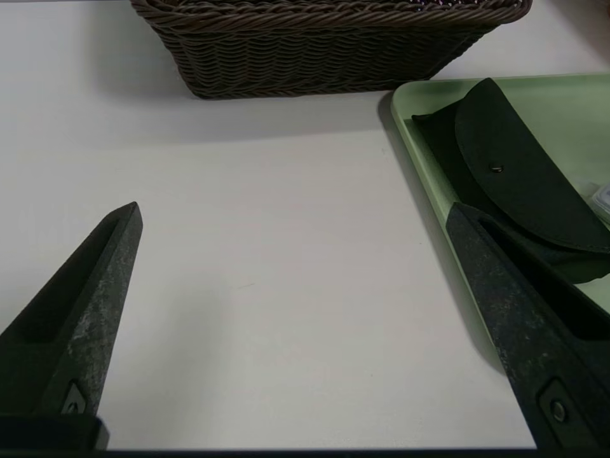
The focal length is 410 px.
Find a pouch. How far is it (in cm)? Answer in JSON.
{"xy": [515, 184], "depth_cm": 28.6}
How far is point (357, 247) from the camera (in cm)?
29.2
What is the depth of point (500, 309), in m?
0.09
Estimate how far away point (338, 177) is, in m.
0.32
